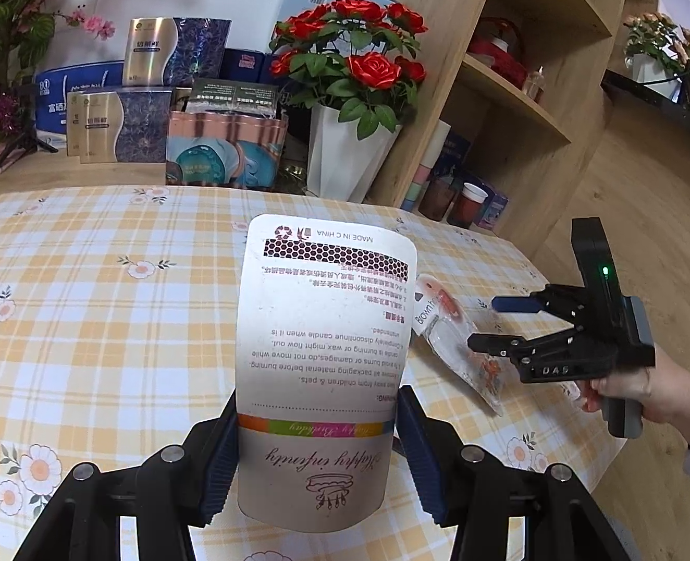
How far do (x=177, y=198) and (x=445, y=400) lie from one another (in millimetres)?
442

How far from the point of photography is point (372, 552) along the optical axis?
0.159m

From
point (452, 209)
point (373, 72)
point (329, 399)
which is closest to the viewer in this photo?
point (329, 399)

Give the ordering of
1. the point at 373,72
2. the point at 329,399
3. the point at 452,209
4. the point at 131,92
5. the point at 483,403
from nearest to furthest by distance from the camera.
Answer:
the point at 329,399
the point at 483,403
the point at 373,72
the point at 131,92
the point at 452,209

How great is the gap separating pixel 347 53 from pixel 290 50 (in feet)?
0.466

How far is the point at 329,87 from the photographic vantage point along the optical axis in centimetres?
44.4

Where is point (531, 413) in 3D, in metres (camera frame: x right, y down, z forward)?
(0.228, 0.153, 0.315)

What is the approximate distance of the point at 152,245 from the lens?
1.067 feet

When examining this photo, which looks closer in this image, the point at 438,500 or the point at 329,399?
the point at 438,500

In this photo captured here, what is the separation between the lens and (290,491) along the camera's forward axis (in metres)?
0.090

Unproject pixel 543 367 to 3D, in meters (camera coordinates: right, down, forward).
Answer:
(0.153, 0.062, 0.204)

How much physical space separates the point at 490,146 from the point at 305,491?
104.7cm

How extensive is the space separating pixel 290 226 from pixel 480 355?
30.4 cm

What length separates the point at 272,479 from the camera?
90 mm

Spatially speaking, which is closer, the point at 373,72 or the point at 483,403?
the point at 483,403

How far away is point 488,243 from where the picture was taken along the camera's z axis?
711mm

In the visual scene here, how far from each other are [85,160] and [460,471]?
795mm

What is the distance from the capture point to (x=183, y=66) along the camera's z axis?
0.487 meters

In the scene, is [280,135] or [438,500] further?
[280,135]

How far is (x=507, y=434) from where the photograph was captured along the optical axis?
28.0 centimetres

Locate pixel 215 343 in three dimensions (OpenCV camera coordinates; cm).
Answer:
(-11.1, 5.3, 25.6)

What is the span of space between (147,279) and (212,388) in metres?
0.146

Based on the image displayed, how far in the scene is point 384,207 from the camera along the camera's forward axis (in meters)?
0.618
